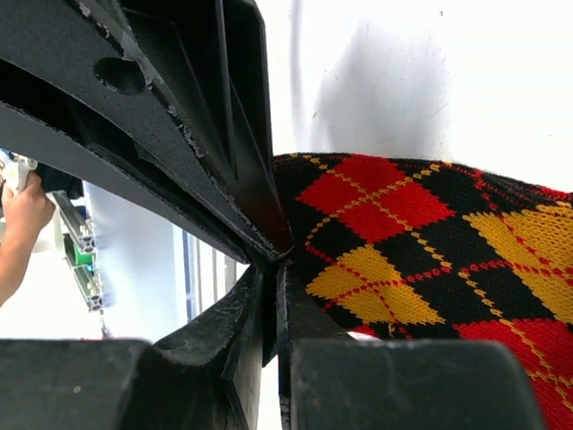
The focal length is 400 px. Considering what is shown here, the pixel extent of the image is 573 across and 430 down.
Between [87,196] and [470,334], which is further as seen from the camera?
[87,196]

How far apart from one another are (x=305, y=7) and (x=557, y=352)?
16.6 cm

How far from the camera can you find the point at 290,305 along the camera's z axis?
3.94 inches

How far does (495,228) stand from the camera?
11.2 centimetres

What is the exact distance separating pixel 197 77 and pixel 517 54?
0.091 m

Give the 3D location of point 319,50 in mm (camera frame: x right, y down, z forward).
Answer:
(15, -74, 177)

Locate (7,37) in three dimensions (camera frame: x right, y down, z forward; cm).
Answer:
(-4.5, -2.8, 6.3)

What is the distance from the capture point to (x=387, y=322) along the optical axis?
14.5 centimetres

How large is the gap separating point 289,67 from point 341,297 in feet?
0.380

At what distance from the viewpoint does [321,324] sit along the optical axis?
0.287 feet

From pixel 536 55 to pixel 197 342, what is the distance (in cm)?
11.5

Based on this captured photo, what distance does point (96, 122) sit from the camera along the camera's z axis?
0.088 m

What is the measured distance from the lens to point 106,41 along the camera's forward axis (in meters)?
0.066

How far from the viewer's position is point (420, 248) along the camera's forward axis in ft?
0.440

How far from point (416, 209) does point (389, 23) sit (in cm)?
7.0

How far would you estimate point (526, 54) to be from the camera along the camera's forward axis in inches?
4.33

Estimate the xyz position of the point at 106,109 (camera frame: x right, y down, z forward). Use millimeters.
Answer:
(-37, -22, 81)

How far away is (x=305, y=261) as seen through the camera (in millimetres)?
149

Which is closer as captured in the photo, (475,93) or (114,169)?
(114,169)

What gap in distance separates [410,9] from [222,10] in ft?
0.230

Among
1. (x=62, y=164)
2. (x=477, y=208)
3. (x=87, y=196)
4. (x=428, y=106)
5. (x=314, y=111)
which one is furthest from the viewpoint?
(x=87, y=196)

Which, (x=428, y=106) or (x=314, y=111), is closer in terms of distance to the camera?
(x=428, y=106)

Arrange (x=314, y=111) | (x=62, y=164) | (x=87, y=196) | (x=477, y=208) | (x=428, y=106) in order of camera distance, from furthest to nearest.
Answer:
(x=87, y=196) > (x=314, y=111) > (x=428, y=106) > (x=477, y=208) > (x=62, y=164)
